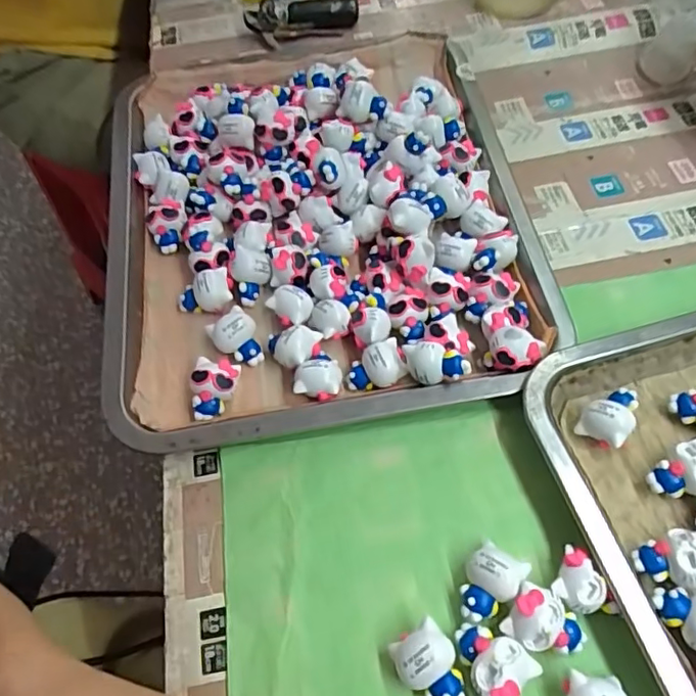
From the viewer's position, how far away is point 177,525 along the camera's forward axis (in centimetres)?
30.6

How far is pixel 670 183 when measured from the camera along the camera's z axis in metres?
0.411

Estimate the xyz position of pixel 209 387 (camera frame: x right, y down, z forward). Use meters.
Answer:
(-0.075, 0.022, 0.326)

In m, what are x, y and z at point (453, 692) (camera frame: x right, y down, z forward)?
(0.043, 0.142, 0.242)

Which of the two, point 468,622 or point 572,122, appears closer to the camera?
point 468,622

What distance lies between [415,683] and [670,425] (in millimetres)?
186

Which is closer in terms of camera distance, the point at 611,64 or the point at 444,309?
the point at 444,309

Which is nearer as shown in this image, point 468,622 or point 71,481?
point 468,622

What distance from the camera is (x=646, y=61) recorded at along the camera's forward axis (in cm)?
47.5

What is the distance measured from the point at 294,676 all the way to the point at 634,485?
0.612 feet

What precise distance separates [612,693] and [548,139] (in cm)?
36.5

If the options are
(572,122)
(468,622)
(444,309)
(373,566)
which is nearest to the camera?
(468,622)

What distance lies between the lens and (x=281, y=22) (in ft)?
1.664

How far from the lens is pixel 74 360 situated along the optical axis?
1.344 meters

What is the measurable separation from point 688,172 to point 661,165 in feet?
0.059

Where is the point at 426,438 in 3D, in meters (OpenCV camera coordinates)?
(0.043, 0.049, 0.322)

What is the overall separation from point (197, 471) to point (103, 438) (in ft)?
3.162

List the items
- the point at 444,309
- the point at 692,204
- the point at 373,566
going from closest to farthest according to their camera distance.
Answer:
the point at 373,566
the point at 444,309
the point at 692,204

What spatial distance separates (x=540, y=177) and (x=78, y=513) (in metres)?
1.076

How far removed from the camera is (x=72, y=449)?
120.8 centimetres

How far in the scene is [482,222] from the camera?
1.218 ft

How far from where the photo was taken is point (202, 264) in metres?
0.369

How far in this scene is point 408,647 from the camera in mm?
248
